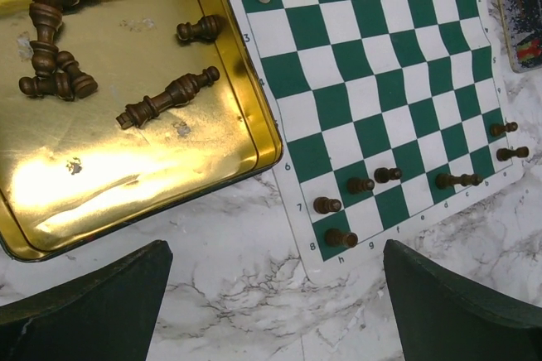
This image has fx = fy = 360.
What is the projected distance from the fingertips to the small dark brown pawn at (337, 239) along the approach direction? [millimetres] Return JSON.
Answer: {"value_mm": 95}
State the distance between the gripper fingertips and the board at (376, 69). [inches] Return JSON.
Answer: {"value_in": 10.5}
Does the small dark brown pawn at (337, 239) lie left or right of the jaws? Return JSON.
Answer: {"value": "right"}
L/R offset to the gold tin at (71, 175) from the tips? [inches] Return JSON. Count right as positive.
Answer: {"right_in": -5.5}
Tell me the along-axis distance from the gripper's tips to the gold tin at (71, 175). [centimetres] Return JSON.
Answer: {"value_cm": 8.5}
